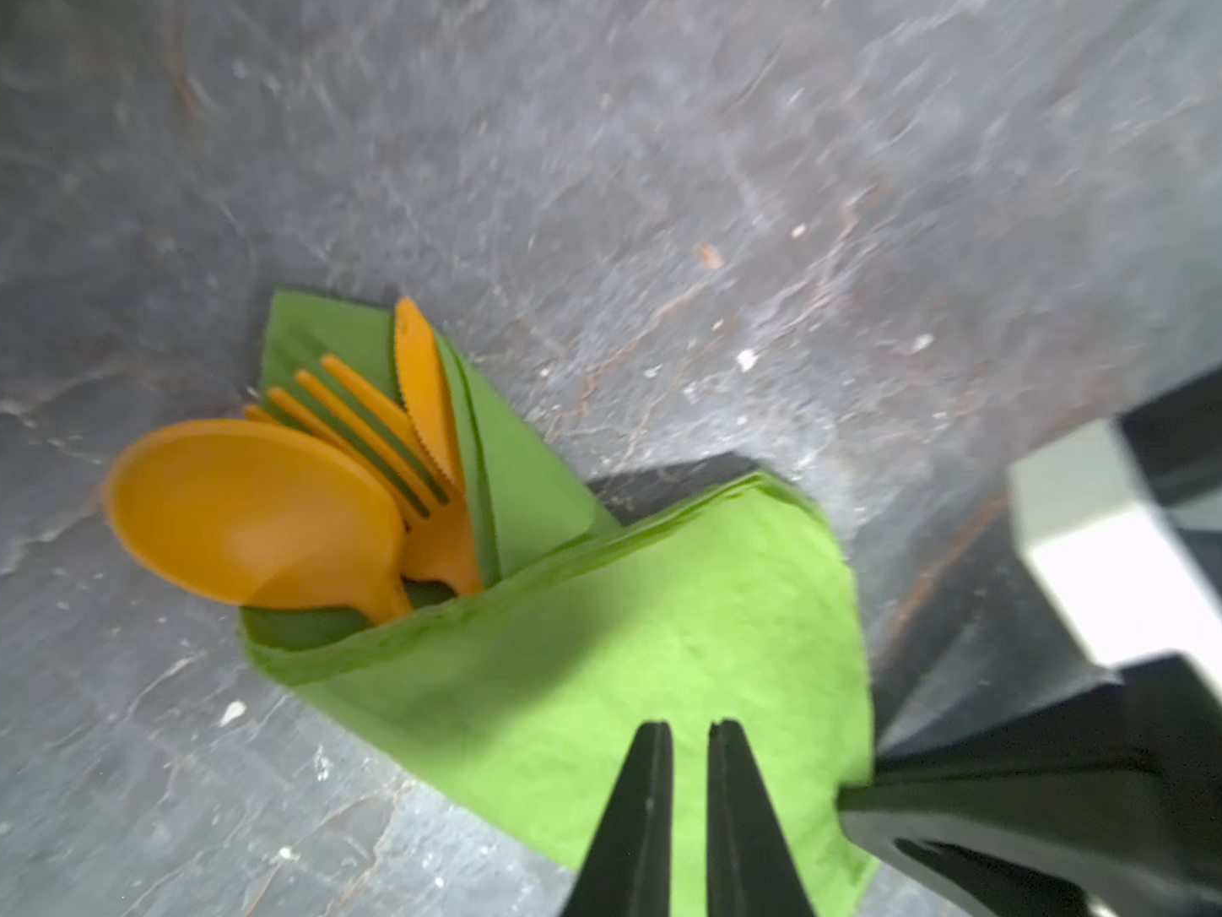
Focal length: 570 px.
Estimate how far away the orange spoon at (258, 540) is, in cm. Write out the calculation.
Actual size: about 3.4 cm
Endpoints: (250, 604), (274, 426)
Size in pixels = sqrt((274 - 250)^2 + (604 - 426)^2) = 180 px
Depth = focal length * actual size / size in pixels = 570 * 3.4 / 180 = 10.8 cm
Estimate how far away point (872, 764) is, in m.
0.168
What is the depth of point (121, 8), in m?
0.096
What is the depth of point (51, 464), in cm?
10.3
